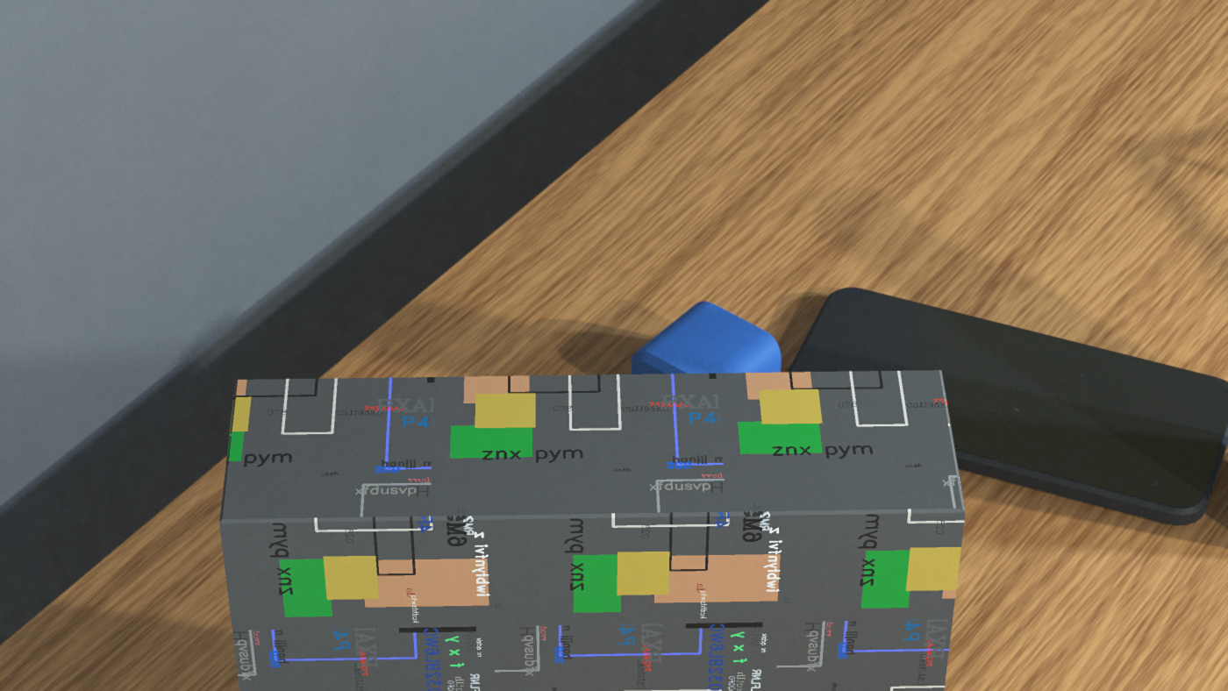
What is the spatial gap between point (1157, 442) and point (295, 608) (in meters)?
0.358

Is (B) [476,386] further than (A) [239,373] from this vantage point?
No

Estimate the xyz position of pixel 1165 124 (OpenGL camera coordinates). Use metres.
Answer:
(0.224, 0.090, -1.158)

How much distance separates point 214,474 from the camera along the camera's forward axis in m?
1.000

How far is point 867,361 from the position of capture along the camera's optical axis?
1034 mm

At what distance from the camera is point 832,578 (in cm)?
77.9

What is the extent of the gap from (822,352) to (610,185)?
5.29 inches

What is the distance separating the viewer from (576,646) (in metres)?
0.794

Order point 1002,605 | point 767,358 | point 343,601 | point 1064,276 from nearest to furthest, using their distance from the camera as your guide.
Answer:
point 343,601, point 1002,605, point 767,358, point 1064,276

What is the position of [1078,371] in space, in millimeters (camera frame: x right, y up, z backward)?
(168, -9, -1031)

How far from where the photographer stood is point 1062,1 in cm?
122.4

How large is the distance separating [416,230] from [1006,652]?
0.366 metres

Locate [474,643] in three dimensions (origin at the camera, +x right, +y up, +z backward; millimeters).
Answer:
(-39, -83, -792)

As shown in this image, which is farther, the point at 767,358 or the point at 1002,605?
the point at 767,358

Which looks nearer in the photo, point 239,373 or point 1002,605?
point 1002,605

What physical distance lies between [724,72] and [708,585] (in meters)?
0.443

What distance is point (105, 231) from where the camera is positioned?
3.337 feet

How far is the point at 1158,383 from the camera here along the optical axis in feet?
3.366

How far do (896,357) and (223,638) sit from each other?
268mm

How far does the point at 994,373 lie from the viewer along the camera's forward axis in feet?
3.379

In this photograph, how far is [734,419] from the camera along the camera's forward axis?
0.790m

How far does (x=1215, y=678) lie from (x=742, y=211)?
0.285 metres

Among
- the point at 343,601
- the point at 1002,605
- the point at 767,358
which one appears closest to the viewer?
the point at 343,601
